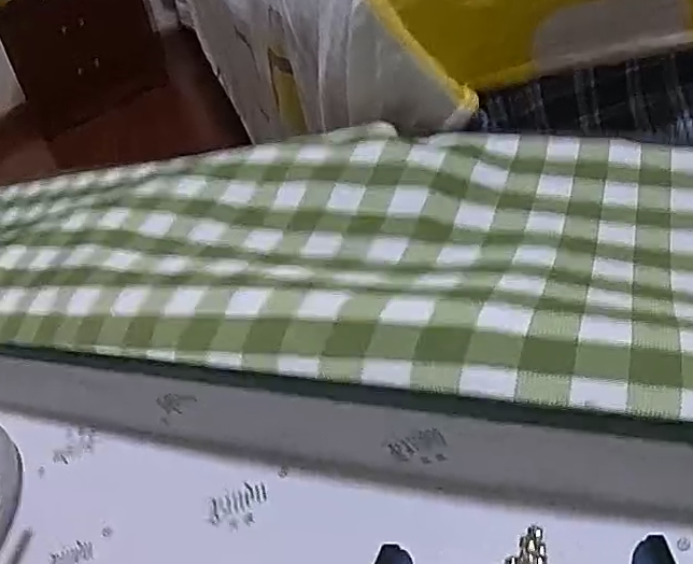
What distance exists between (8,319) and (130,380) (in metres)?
0.131

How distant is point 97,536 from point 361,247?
0.145m

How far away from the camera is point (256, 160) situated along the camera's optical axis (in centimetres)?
32.5

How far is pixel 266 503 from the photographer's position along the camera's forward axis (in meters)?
0.170

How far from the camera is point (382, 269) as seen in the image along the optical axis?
24.1 cm

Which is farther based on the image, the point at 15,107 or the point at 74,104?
the point at 15,107

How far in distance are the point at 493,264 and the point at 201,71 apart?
6.224ft

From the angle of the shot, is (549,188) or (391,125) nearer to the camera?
(549,188)

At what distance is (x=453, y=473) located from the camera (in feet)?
0.504

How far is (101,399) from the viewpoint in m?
0.197

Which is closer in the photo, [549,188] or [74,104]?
[549,188]

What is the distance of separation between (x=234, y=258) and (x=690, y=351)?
0.178 m

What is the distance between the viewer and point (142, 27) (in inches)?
73.18

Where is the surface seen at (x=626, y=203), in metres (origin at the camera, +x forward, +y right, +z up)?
(0.256, 0.114, 0.035)

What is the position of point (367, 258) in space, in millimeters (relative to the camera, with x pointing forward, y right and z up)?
(254, 8, 9)

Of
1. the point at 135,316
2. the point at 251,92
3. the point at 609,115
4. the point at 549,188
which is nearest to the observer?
the point at 135,316

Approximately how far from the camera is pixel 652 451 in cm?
12.4

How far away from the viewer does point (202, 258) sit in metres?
0.271

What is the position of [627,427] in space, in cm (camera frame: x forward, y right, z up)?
(12.4, 5.8, -2.9)

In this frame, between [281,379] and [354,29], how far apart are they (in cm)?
22.3

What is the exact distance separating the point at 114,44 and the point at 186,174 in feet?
5.883

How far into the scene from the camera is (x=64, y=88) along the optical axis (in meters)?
1.871

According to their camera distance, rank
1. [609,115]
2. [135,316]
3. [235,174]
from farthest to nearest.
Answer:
[609,115]
[235,174]
[135,316]
